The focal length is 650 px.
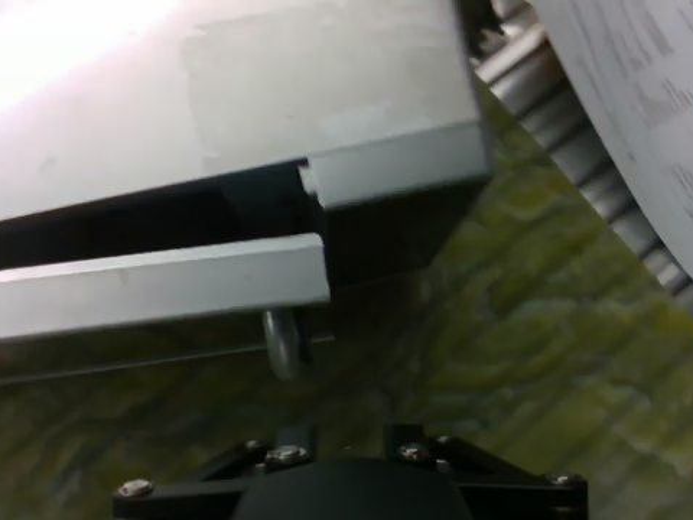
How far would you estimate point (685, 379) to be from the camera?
0.517 m

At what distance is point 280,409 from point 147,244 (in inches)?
8.99

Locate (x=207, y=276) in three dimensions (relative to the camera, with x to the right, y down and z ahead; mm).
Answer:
(-57, 7, 267)

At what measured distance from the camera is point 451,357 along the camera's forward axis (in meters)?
0.520

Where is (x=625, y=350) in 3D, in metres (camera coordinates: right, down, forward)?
(0.225, 0.072, 0.521)

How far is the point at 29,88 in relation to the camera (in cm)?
27.7

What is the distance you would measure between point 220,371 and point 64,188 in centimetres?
27.6

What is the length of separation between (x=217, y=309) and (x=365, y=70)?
12.0 centimetres

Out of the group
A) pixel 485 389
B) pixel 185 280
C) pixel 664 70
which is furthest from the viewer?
pixel 664 70

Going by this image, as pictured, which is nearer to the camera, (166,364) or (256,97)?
(256,97)

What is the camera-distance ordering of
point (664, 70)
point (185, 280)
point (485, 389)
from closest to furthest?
point (185, 280) → point (485, 389) → point (664, 70)

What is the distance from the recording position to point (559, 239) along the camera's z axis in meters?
0.539

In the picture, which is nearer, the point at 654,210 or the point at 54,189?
the point at 54,189

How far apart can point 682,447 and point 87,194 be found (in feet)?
1.542

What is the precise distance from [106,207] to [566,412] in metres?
0.390

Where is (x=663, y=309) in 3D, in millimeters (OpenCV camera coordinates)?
(258, 41, 527)

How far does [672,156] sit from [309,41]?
39.5 centimetres

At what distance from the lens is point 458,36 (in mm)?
285

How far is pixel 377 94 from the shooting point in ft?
0.914

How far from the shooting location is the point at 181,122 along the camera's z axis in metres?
0.275

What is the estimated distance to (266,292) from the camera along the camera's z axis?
268 millimetres

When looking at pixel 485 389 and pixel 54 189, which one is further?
pixel 485 389

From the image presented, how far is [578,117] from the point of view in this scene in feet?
1.833
